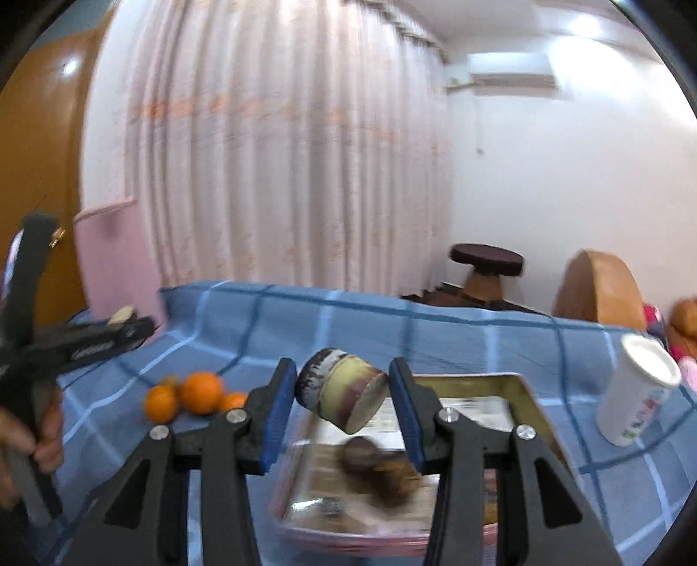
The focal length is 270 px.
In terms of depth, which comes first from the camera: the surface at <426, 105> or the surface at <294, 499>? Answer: The surface at <294, 499>, I think.
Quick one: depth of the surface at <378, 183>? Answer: I'd estimate 157.4 centimetres.
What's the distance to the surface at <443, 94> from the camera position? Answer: Depth: 174.7 centimetres.
